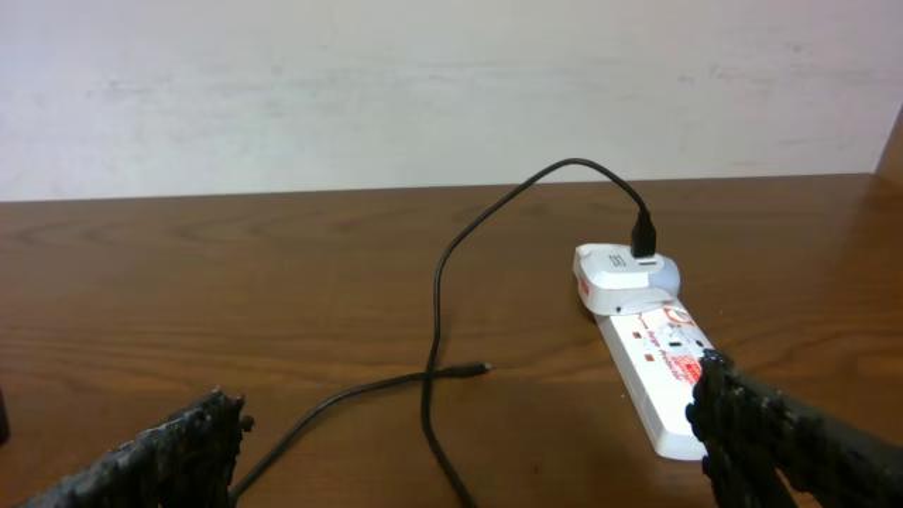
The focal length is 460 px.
* **approach-axis distance from the gripper tips to the white adapter seen at (x=628, y=287):** 21.3 centimetres
* **L/R of the white adapter seen at (x=628, y=287) w.r.t. gripper:** Right
